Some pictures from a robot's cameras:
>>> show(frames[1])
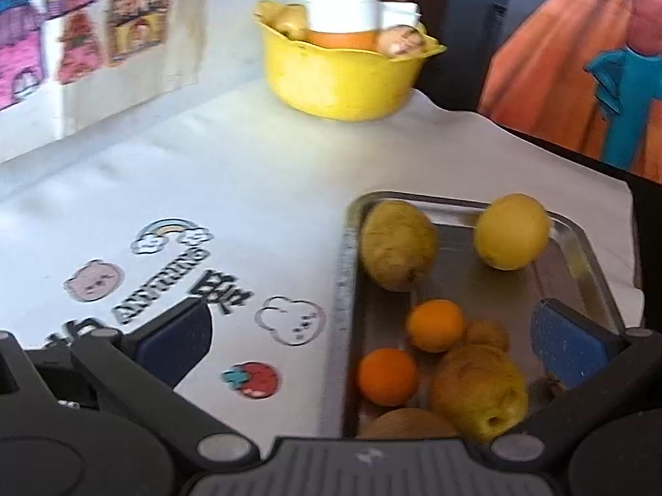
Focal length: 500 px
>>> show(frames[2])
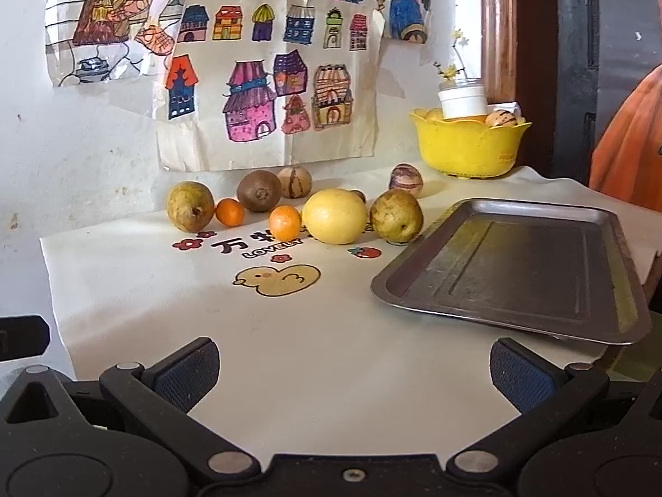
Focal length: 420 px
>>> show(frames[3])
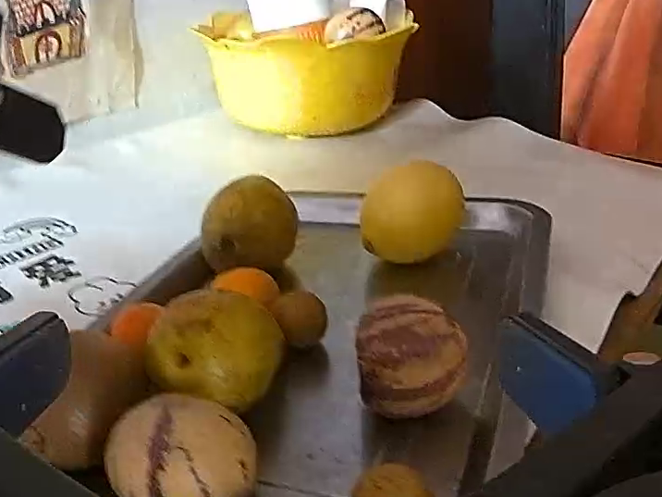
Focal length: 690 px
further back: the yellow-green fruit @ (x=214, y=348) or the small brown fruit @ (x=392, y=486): the yellow-green fruit
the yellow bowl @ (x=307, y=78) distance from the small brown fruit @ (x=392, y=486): 41.7 cm
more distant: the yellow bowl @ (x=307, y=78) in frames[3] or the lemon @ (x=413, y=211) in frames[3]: the yellow bowl
